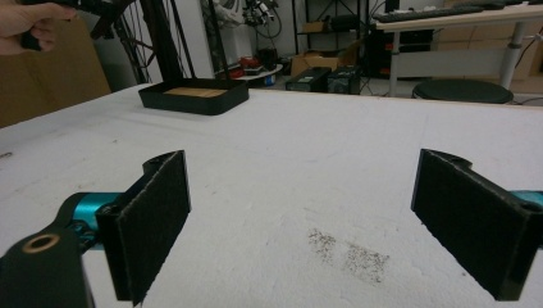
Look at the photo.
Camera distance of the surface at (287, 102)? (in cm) That's 44.2 cm.
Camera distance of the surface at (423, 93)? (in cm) That's 96.9 cm.
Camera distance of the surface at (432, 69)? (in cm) That's 168.4 cm.
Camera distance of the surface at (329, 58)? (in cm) That's 240.9 cm.
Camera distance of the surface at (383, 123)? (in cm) That's 32.8 cm.
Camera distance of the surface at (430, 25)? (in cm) That's 122.4 cm.
